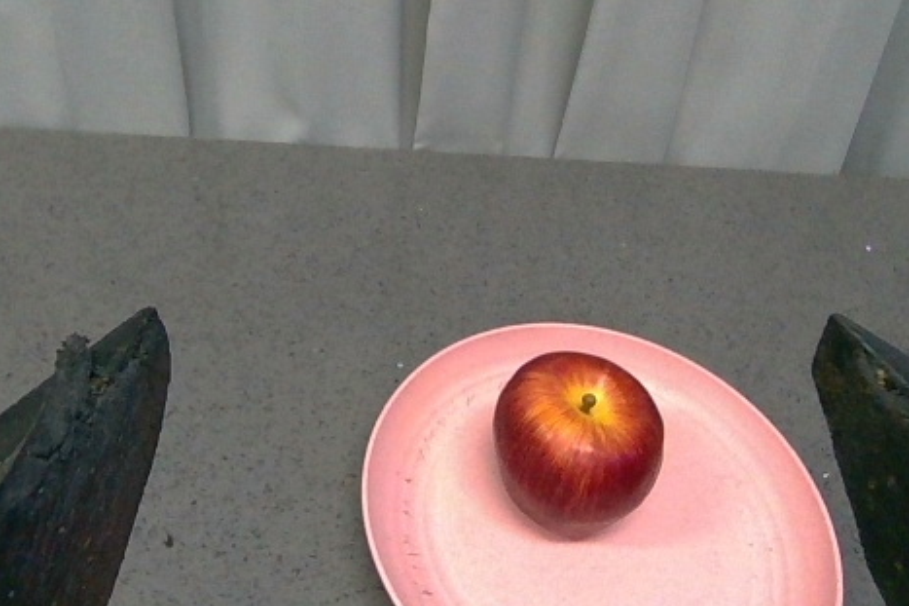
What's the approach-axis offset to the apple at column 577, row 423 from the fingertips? The apple at column 577, row 423: 0.18 meters.
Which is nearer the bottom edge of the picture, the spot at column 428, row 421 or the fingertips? The spot at column 428, row 421 is closer to the bottom edge than the fingertips.
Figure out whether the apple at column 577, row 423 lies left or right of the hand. The answer is right.
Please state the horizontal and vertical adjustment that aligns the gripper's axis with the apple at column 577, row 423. It's 0.07 meters right and 0.20 meters down in the gripper's frame.
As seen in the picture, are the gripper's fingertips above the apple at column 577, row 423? Yes.
